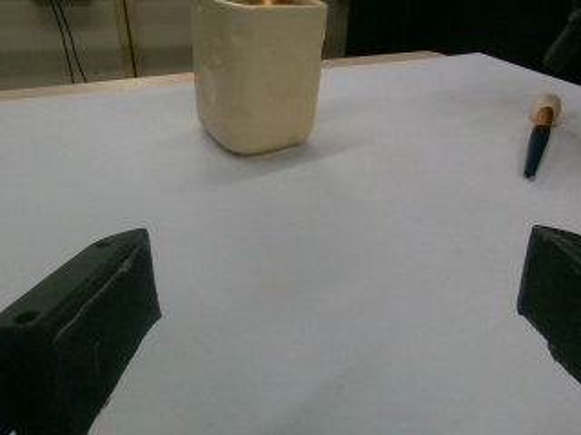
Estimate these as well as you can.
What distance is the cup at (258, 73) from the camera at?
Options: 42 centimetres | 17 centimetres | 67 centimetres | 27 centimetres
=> 27 centimetres
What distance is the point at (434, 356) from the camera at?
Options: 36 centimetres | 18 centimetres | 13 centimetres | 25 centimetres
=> 18 centimetres
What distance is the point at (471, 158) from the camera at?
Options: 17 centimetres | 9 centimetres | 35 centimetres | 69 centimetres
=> 35 centimetres
